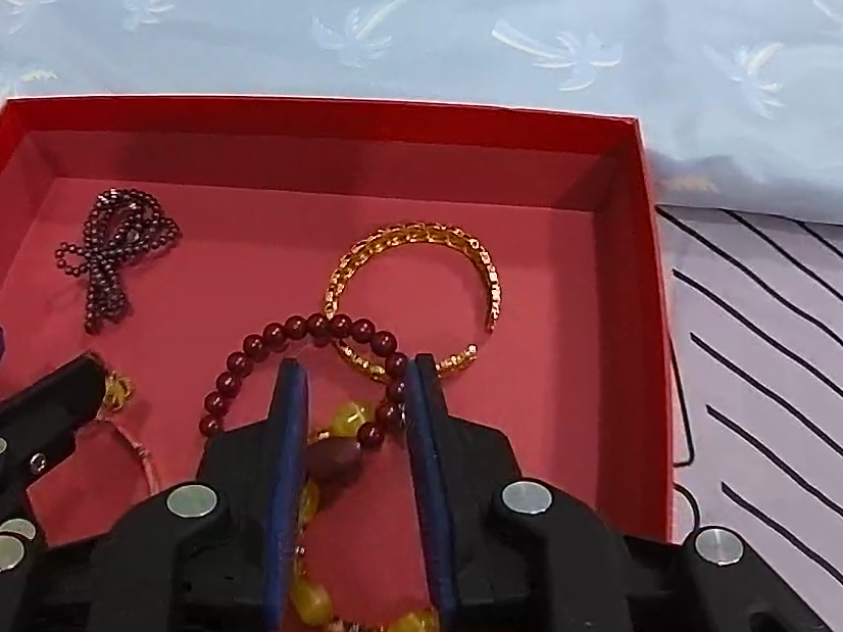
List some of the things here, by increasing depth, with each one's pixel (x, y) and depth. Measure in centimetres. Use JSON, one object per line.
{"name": "dark red bead bracelet", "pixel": [320, 330], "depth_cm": 19.5}
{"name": "gold bangle", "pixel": [385, 239], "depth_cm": 22.0}
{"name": "black bead bracelet", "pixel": [124, 227], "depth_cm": 23.1}

